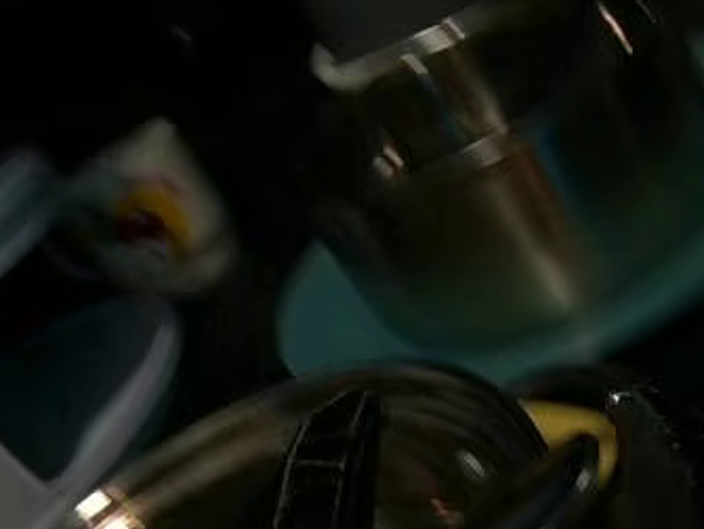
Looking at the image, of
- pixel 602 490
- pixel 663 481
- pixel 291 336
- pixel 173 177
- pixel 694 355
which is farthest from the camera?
pixel 173 177

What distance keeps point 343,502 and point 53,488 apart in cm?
29.0

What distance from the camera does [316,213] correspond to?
0.286m

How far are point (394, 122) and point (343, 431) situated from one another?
0.259 m

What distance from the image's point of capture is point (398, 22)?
47.9 cm

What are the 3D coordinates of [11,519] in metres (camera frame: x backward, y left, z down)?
(-0.334, 0.130, 0.098)

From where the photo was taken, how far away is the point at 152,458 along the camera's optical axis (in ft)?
0.766

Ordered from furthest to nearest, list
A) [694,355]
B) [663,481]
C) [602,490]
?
[694,355] → [602,490] → [663,481]

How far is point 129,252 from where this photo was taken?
0.482 metres

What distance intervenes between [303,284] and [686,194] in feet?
0.553

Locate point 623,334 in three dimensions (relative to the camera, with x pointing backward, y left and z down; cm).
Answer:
(-24.7, -8.1, 2.1)

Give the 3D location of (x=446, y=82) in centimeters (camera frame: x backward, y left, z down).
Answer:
(-33.9, -3.8, -7.2)

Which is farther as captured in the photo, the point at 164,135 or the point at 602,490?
the point at 164,135

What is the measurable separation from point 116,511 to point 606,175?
17.2 cm

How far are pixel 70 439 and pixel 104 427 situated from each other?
18 mm

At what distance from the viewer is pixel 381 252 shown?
27.7 cm

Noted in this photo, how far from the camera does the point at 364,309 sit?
1.077ft

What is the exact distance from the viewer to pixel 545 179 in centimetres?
25.3

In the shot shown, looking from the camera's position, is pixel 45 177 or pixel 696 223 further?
pixel 45 177

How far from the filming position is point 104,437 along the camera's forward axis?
35.9cm

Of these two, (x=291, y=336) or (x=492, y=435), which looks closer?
(x=492, y=435)

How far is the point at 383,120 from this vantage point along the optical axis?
0.343 m

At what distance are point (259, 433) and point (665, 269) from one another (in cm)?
13.4
